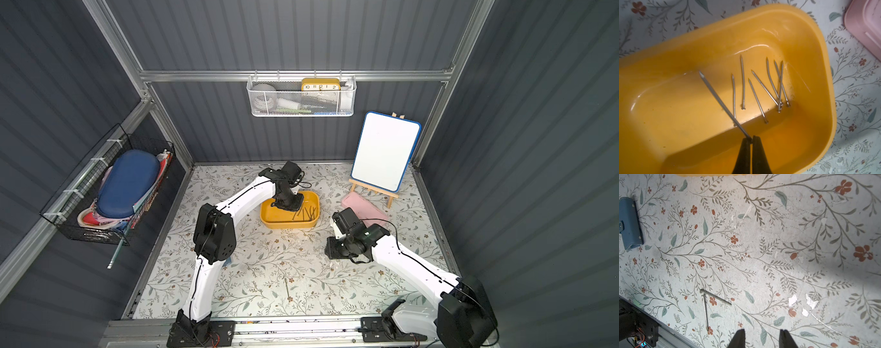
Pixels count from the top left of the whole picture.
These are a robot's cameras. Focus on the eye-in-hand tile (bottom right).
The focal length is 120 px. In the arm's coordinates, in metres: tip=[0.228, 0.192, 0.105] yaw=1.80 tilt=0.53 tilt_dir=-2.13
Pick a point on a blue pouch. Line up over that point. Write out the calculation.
Blue pouch: pixel (629, 223)
Going straight down, the gripper lands at: (789, 295)
Offset right in the image ≈ -0.380 m
Offset up in the image ≈ 0.124 m
Image right, in the arm's axes = (cos(yaw), sin(yaw)) = (cos(1.80), sin(1.80)) = (-0.227, 0.974)
Image up, in the arm's axes = (-sin(yaw), cos(yaw)) = (-0.974, -0.227)
Move = offset right × image right + offset up × image up = -0.380 × (-0.227, 0.974) + 0.124 × (-0.974, -0.227) = (-0.035, -0.398) m
New position = tip + move = (0.228, 0.192) + (-0.035, -0.398) = (0.193, -0.206) m
Length of the move = √((-0.035)² + (-0.398)²) = 0.400 m
Lined up to begin with (within 0.02 m)? 0.400 ≥ 0.02, so no
